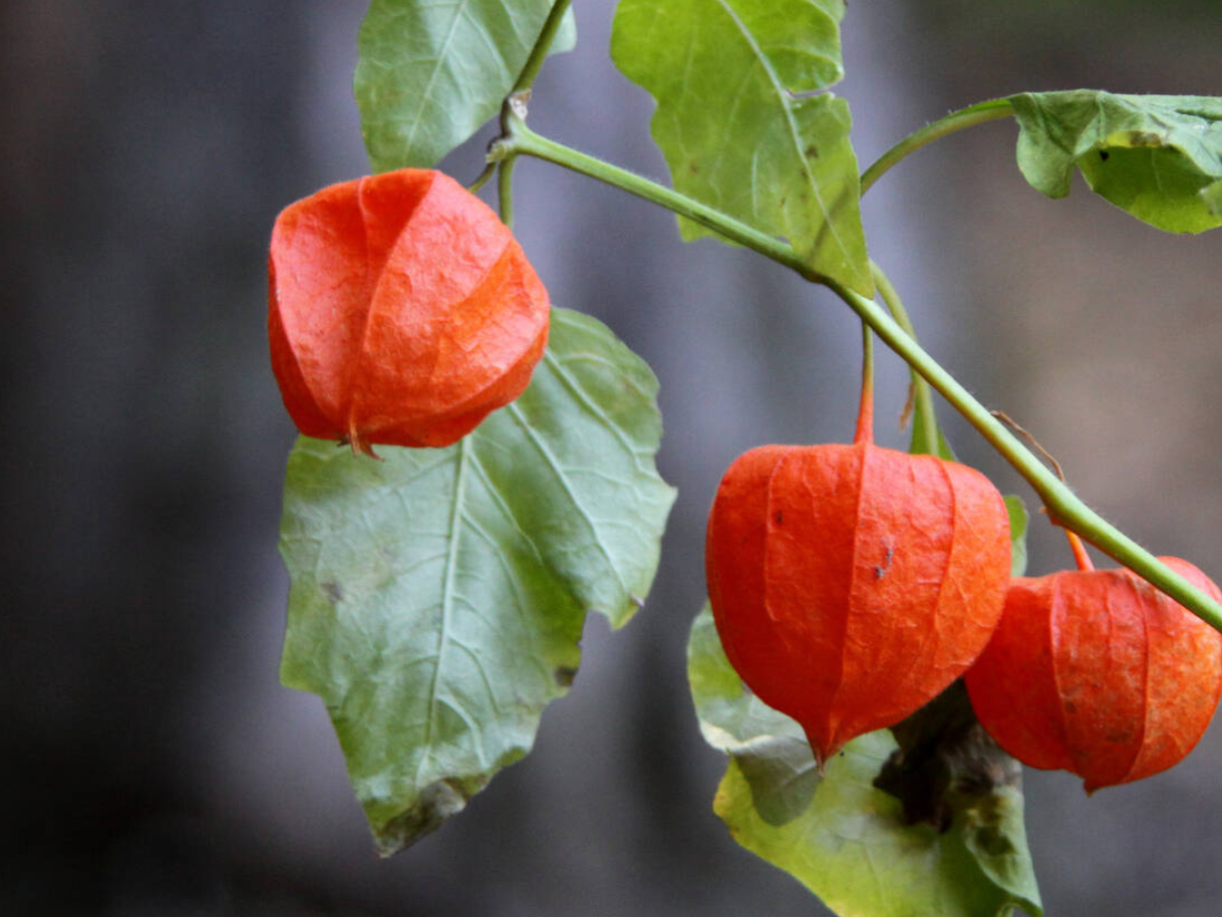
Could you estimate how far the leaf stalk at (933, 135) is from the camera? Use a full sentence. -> From the viewpoint of this photo, the leaf stalk at (933, 135) is 29.7 cm away.
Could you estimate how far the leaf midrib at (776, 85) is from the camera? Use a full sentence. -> From the viewpoint of this photo, the leaf midrib at (776, 85) is 27.4 cm away.
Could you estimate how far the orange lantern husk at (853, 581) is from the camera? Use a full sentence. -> From the viewpoint of this photo, the orange lantern husk at (853, 581) is 25.4 cm away.
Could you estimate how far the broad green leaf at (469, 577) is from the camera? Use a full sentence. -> From the viewpoint of this photo, the broad green leaf at (469, 577) is 30.8 cm away.
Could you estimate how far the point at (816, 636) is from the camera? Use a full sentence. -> From the viewpoint of this photo, the point at (816, 636) is 25.5 cm away.
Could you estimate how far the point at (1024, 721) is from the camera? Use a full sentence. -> From the viewpoint of this photo, the point at (1024, 721) is 27.4 cm away.
